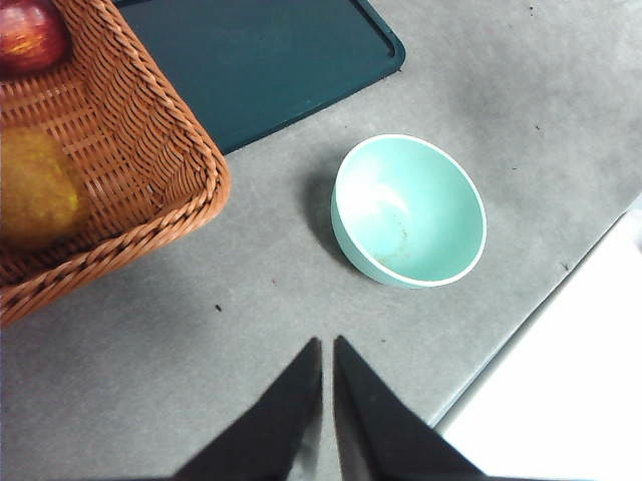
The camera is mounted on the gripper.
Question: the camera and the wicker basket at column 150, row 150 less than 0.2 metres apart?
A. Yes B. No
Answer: B. No

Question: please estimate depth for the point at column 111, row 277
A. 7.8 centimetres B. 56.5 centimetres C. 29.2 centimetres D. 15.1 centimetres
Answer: C. 29.2 centimetres

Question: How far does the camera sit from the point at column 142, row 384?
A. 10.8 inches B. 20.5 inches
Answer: A. 10.8 inches

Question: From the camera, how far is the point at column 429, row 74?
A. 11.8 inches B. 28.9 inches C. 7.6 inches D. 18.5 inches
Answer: D. 18.5 inches

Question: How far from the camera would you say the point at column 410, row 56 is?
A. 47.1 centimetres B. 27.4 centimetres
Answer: A. 47.1 centimetres

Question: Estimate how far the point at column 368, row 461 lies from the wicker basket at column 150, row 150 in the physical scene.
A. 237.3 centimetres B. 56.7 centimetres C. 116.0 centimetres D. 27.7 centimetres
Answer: D. 27.7 centimetres

